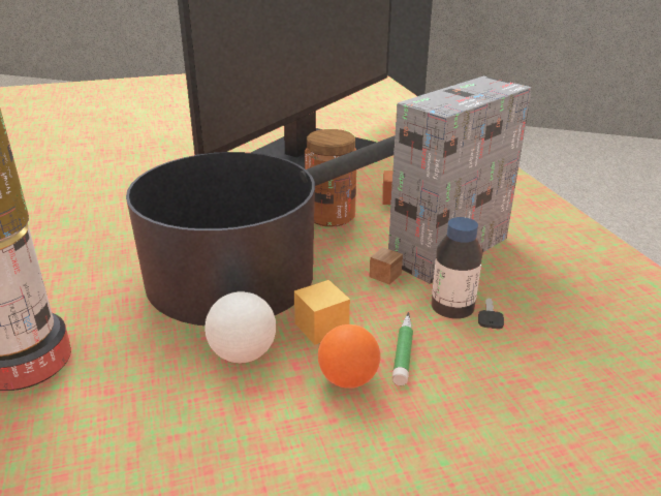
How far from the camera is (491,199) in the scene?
0.748 m

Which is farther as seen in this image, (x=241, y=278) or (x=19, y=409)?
(x=241, y=278)

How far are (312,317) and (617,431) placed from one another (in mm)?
286

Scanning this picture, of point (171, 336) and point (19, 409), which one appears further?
point (171, 336)

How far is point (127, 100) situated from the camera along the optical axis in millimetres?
1319

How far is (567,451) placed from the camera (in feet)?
1.679

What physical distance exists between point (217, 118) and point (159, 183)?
0.469ft

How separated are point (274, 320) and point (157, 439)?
146 mm

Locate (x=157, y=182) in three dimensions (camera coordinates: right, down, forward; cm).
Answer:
(-20.0, -7.6, 72.8)

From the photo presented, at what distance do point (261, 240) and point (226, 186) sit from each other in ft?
0.632

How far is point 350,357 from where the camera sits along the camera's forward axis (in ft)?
1.776

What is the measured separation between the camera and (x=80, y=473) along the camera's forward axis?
490 millimetres

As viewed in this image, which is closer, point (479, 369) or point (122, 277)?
point (479, 369)

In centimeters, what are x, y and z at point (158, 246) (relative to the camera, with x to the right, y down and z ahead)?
(-16.9, -0.2, 61.8)

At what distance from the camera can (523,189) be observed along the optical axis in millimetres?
947

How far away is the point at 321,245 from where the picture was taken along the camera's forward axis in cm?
79.9

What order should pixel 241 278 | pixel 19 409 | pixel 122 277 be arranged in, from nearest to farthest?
pixel 19 409 < pixel 241 278 < pixel 122 277

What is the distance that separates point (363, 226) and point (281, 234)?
237 mm

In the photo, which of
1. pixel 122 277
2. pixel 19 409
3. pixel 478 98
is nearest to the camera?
pixel 19 409

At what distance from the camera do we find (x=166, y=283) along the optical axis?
0.640 m

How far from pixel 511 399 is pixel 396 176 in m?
0.271

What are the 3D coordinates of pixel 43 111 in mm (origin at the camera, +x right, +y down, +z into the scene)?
(-573, -274, 1257)

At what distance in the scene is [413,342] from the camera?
63.1 centimetres
